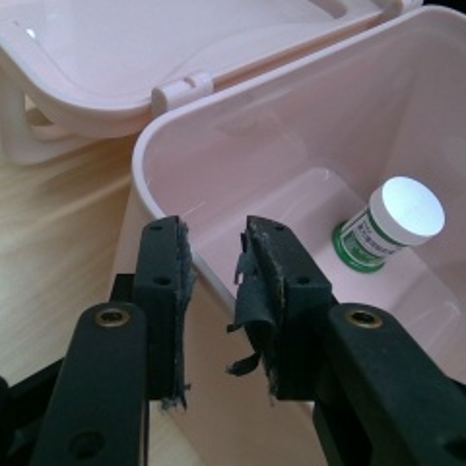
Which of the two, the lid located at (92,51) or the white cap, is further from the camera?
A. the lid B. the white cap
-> B. the white cap
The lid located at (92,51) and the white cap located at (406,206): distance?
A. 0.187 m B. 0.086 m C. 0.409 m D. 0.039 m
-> A. 0.187 m
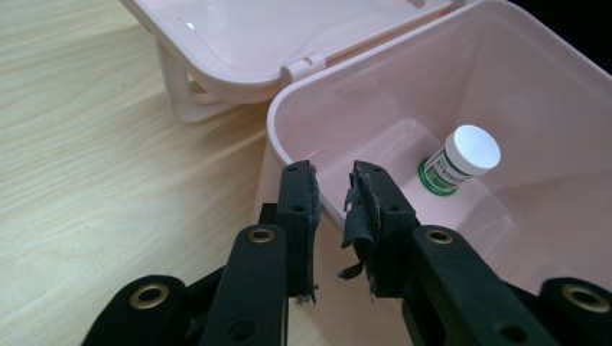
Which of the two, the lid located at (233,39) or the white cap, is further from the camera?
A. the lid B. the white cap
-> B. the white cap
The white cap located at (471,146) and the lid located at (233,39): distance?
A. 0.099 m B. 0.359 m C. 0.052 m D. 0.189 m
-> D. 0.189 m
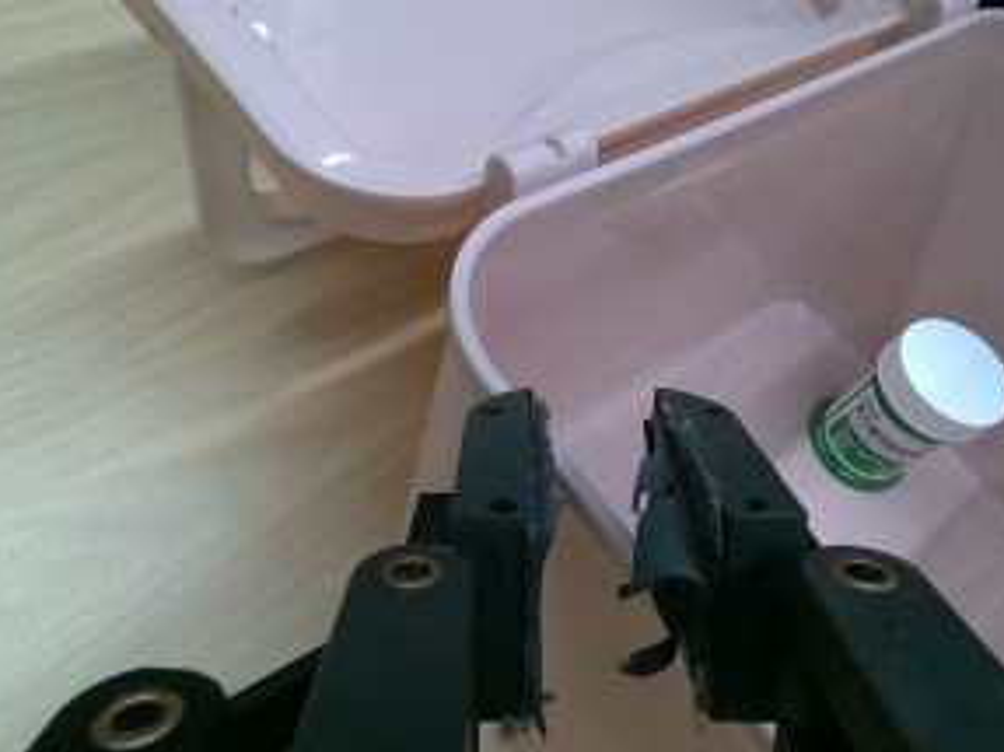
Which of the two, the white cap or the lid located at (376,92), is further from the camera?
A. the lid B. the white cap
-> B. the white cap
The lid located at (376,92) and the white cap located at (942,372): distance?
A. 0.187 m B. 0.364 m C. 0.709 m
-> A. 0.187 m
